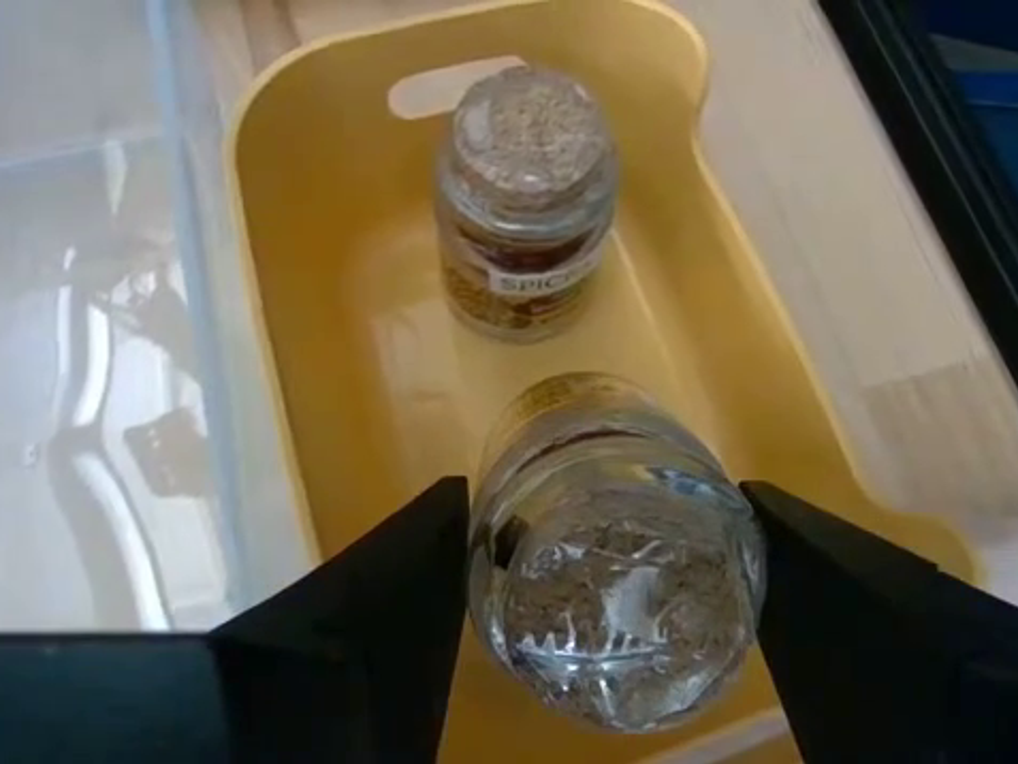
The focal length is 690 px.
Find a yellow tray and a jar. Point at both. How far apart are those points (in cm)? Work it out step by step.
Yellow tray: at (395, 383), depth: about 17.7 cm
Jar: at (528, 156), depth: about 13.2 cm
Difference in the image plane: about 5.4 cm
Depth difference = 17.7 - 13.2 = 4.5 cm
Distance = sqrt(difference in the image plane^2 + depth difference^2) = sqrt(5.4^2 + 4.5^2) = 7.0 cm
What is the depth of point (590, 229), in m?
0.14
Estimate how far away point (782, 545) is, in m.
0.09
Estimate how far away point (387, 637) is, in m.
0.06
